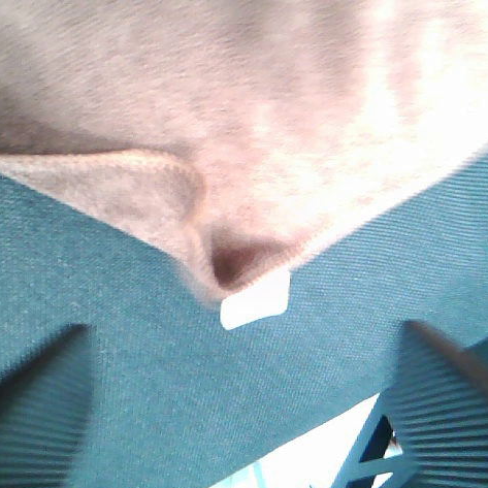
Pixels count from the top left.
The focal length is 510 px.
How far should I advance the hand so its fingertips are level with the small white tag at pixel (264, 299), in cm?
About 9.2 cm.
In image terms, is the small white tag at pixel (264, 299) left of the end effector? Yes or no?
No.
